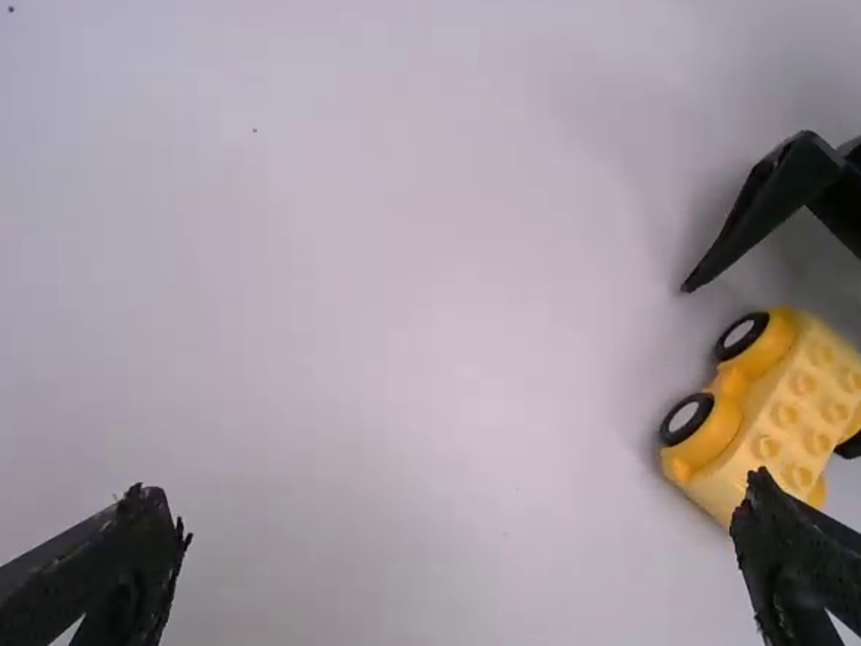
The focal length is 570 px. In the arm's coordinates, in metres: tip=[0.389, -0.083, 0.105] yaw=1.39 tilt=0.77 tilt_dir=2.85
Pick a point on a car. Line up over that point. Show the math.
Car: at (776, 415)
Where the gripper would land: (411, 505)
Error right in the image ≈ 0.139 m
Error up in the image ≈ 0.031 m
Image right, in the arm's axes = (cos(yaw), sin(yaw)) = (cos(1.39), sin(1.39)) = (0.180, 0.984)
Image up, in the arm's axes = (-sin(yaw), cos(yaw)) = (-0.984, 0.180)
Move = error right × image right + error up × image up = 0.139 × (0.180, 0.984) + 0.031 × (-0.984, 0.180) = (-0.005, 0.142) m
Target = tip + move = (0.389, -0.083) + (-0.005, 0.142) = (0.384, 0.059) m
Length of the move = √((-0.005)² + 0.142²) = 0.142 m
Lined up to begin with (within 0.02 m)? 0.142 ≥ 0.02, so no
